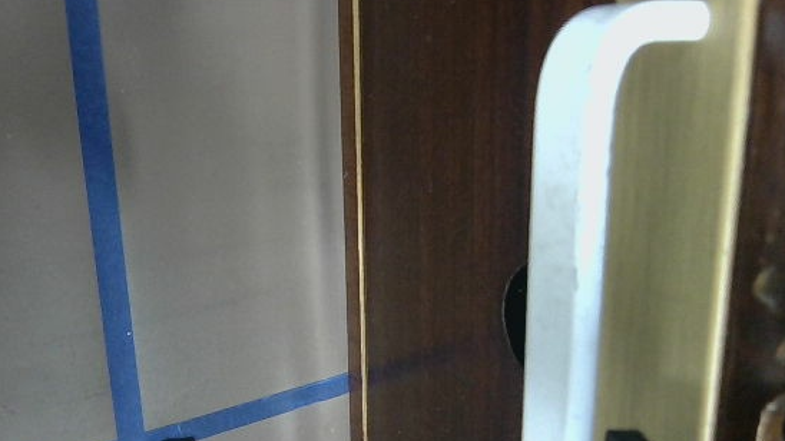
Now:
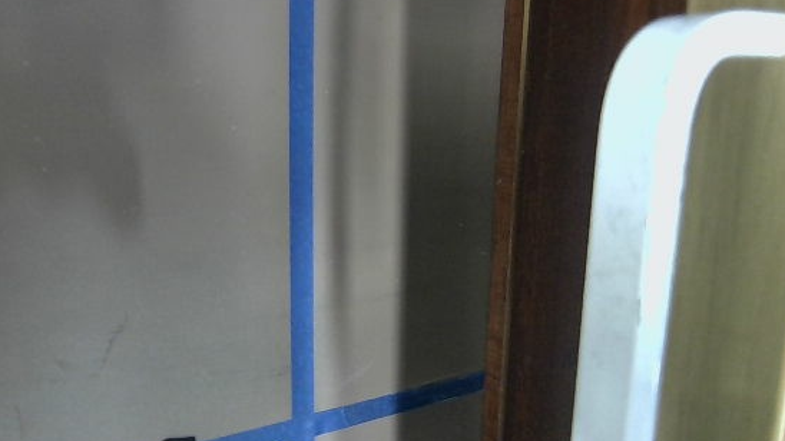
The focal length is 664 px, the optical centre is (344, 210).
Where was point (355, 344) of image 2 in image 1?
[188, 357]
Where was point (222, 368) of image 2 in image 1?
[25, 394]
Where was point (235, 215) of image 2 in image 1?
[22, 230]
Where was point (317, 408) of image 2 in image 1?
[147, 427]
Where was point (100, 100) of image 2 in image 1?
out of view
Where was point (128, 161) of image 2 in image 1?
out of view
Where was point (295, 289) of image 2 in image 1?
[107, 305]
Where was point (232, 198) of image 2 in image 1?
[16, 212]
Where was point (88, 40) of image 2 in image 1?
out of view
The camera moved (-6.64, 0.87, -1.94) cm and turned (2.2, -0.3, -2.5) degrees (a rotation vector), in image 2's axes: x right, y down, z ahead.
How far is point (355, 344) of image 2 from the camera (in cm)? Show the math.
Match in image 1: (188, 357)
Lens distortion: small
Corrected for the turn = (188, 357) rotated by (-2.2, 0.3, 2.5) degrees = (183, 377)
Shift in x = 183 - 355 = -172 px
Pixels from centre = 183 - 344 = -161 px
Depth = (focal length × move right - pixels from centre × move ahead) / shift = (664 × (-6.64) - (-161) × (-1.94)) / (-172) = (-4408.96 - 312.34) / (-172) = -4721.3 / (-172) = 27.4 cm
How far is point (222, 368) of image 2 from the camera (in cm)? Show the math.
Match in image 1: (25, 394)
Lens distortion: small
Corrected for the turn = (25, 394) rotated by (-2.2, 0.3, 2.5) degrees = (17, 407)
Shift in x = 17 - 222 = -205 px
Pixels from centre = 17 - 344 = -327 px
Depth = (focal length × move right - pixels from centre × move ahead) / shift = (664 × (-6.64) - (-327) × (-1.94)) / (-205) = (-4408.96 - 634.38) / (-205) = -5043.34 / (-205) = 24.6 cm
